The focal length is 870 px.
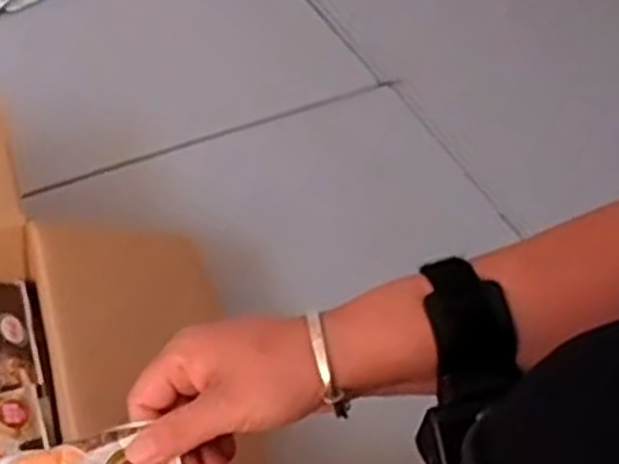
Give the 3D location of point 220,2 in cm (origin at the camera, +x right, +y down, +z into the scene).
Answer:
(-10.7, -27.0, 105.2)

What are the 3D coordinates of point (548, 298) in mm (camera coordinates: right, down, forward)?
(109, 31, 423)

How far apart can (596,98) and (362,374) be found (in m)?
0.657

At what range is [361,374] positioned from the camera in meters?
0.422

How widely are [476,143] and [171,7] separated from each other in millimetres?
387

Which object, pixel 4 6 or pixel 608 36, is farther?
pixel 608 36

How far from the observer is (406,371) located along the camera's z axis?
42.3cm

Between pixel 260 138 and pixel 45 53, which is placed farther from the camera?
pixel 45 53

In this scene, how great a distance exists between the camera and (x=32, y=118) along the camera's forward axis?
1.013 meters

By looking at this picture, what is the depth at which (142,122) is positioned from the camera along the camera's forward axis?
3.380 ft

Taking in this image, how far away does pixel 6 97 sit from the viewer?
1.000 m

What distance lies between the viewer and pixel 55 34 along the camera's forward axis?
98.8 centimetres

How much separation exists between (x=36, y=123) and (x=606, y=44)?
0.646 m

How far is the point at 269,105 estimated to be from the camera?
101.1 centimetres

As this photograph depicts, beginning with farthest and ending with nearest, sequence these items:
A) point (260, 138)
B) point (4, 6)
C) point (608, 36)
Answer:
point (608, 36)
point (4, 6)
point (260, 138)

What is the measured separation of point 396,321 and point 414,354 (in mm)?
17

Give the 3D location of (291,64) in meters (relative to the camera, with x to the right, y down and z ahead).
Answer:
(-0.023, -0.188, 1.013)

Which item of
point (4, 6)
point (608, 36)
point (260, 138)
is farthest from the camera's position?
point (608, 36)

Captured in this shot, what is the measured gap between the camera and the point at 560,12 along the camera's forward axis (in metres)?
1.045

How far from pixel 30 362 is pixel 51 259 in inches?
3.24

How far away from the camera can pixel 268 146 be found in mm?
823

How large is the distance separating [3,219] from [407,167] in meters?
0.409
